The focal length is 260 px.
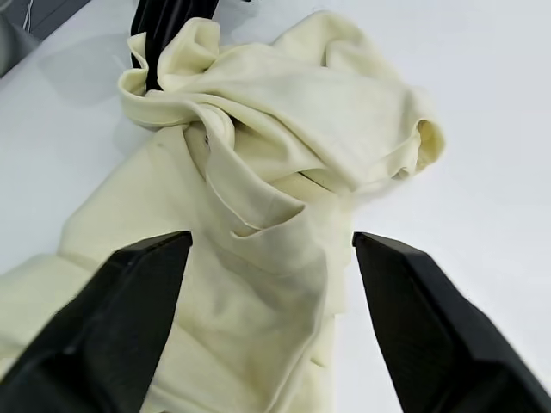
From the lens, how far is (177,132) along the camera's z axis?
0.14 meters

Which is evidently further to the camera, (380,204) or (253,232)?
(380,204)

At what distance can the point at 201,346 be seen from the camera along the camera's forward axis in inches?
5.08

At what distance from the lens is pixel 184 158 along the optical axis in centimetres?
13.3

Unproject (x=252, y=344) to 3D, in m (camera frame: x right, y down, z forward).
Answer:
(-0.011, 0.060, 0.127)

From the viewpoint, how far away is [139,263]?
0.217ft

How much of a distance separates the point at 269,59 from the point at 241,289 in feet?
0.46

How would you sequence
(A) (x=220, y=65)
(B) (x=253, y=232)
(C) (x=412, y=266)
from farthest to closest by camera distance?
(A) (x=220, y=65), (B) (x=253, y=232), (C) (x=412, y=266)

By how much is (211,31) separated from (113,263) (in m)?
0.15

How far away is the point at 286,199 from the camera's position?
0.347 feet

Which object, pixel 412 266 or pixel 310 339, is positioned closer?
pixel 412 266

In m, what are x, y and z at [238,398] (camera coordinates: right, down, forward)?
(-0.017, 0.082, 0.121)

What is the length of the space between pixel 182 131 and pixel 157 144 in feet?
0.05

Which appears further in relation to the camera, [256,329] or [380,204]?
[380,204]

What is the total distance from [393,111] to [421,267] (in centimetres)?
13.3

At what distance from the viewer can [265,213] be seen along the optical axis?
11.0cm

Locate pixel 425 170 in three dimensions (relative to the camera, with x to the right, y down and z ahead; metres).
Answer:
(0.110, -0.037, 0.191)

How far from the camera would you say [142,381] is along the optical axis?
7.0 cm

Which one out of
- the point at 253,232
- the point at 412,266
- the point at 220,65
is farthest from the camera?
the point at 220,65

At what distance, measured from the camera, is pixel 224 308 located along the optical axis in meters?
0.13

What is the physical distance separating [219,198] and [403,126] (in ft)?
0.40

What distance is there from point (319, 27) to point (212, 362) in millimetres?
232

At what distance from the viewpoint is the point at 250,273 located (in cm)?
12.8
